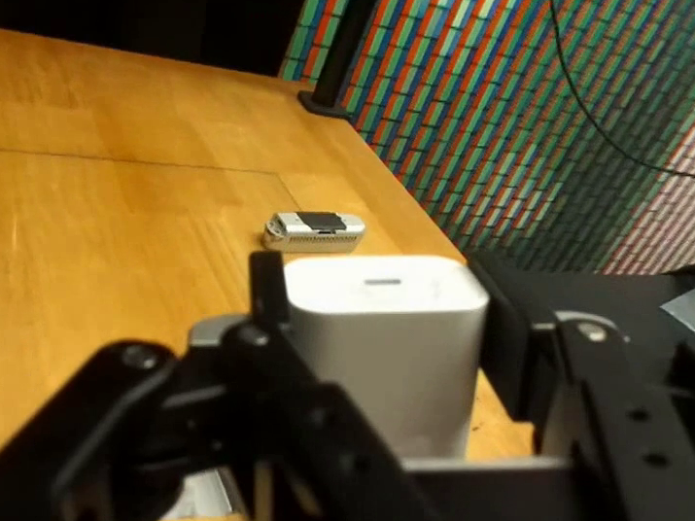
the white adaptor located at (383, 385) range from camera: 15.6 cm.
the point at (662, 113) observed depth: 145.5 cm.
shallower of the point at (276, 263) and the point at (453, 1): The point at (276, 263).
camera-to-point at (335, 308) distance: 14.8 cm.
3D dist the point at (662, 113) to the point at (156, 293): 128.0 cm.
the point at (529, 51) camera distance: 119.4 cm.
